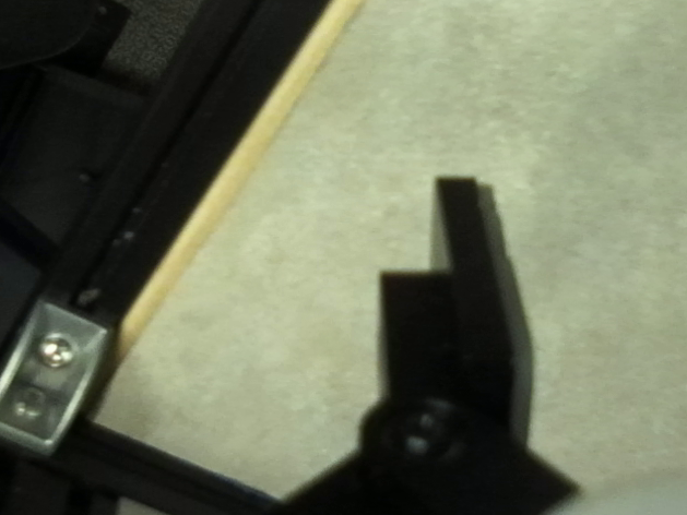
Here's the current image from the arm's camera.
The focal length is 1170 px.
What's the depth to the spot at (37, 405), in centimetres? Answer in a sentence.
The distance between the lens and the spot at (37, 405) is 28.7 cm.
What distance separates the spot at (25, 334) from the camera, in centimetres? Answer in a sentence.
The depth of the spot at (25, 334) is 28.1 cm.
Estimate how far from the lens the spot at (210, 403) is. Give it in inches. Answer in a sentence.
Relative to the camera, the spot at (210, 403) sits at a depth of 11.9 in.
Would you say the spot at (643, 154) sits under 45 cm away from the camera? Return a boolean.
true
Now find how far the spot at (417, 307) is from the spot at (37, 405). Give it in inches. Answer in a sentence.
The spot at (37, 405) and the spot at (417, 307) sit about 7.0 in from each other.
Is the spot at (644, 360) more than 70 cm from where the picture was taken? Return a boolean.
false
